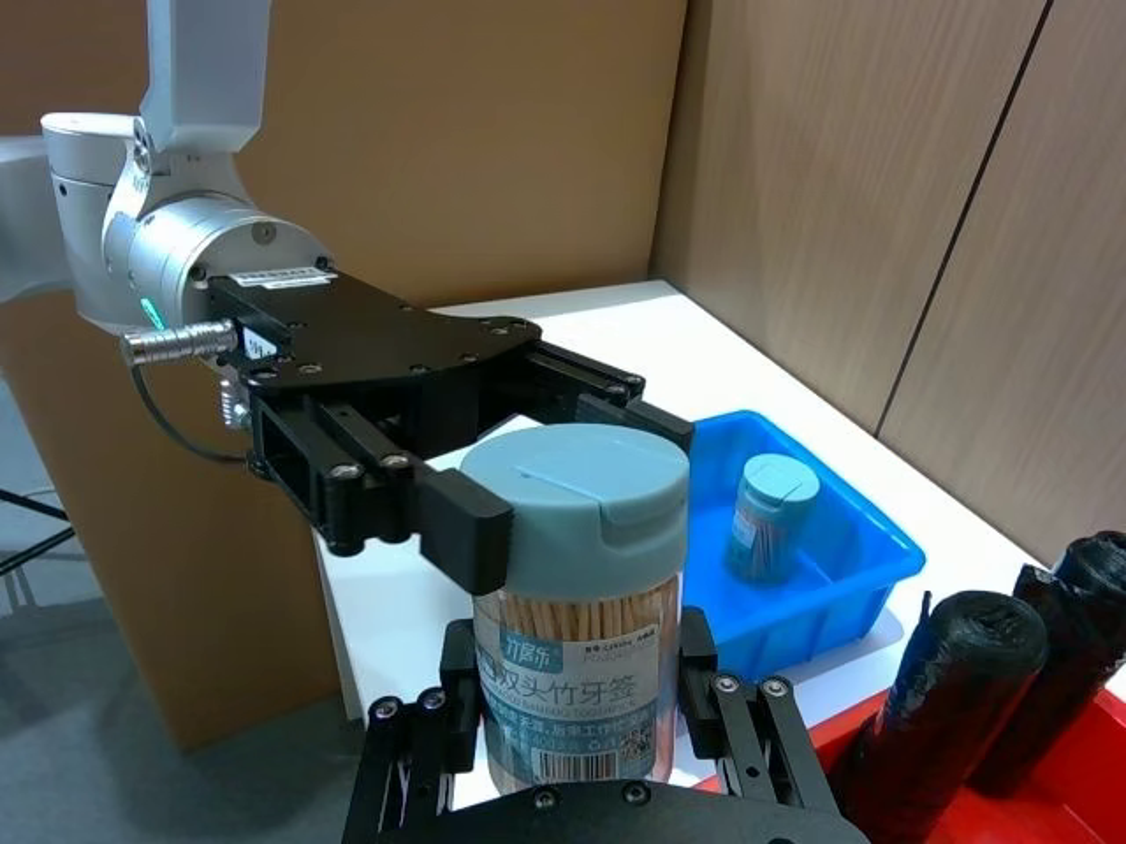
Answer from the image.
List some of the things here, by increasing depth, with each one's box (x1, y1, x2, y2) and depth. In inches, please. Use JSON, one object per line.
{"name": "black plastic bag roll", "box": [830, 591, 1047, 844], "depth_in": 9.9}
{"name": "black plastic bag roll", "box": [971, 531, 1126, 797], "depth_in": 11.8}
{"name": "blue plastic tray", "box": [684, 411, 925, 680], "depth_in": 18.2}

